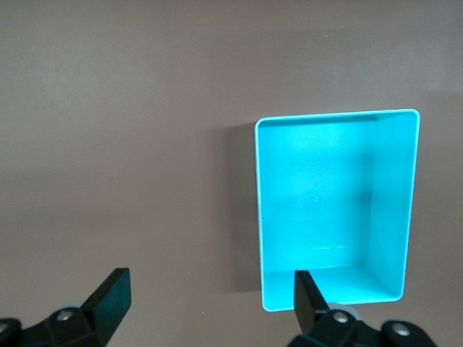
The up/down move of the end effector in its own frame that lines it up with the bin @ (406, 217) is 4.2 cm down.
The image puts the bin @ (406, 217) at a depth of 44.9 cm.
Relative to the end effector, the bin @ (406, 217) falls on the right.
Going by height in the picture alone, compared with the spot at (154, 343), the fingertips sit higher.
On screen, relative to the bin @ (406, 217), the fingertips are lower.
